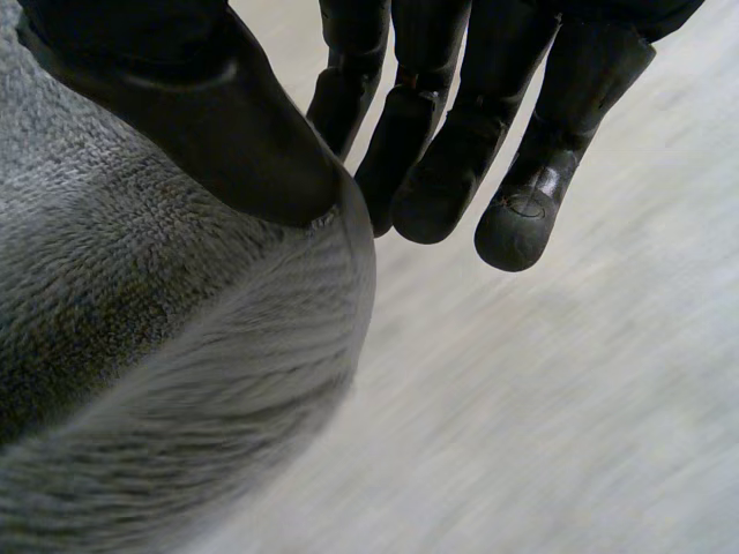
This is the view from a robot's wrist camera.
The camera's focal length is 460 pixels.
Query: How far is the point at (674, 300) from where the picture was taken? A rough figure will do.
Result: Roughly 20 in
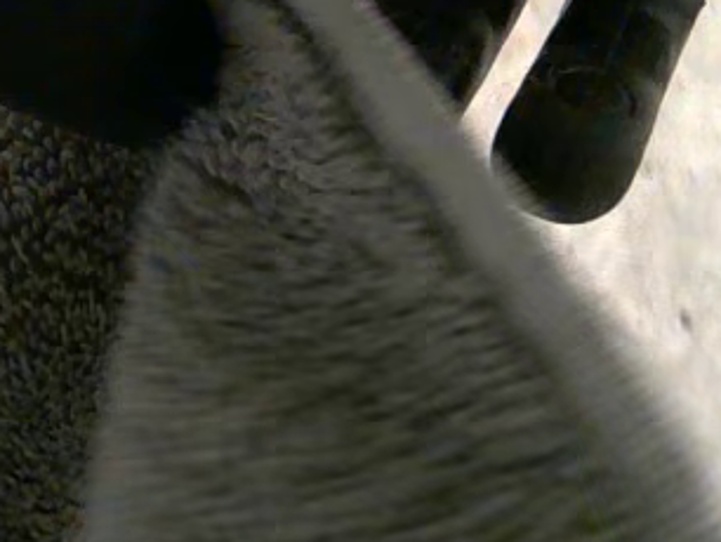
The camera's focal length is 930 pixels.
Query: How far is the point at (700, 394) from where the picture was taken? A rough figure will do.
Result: Roughly 25 in
